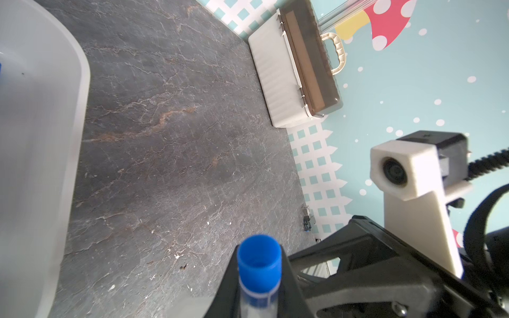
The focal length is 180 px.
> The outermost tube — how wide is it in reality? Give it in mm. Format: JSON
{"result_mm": 16}
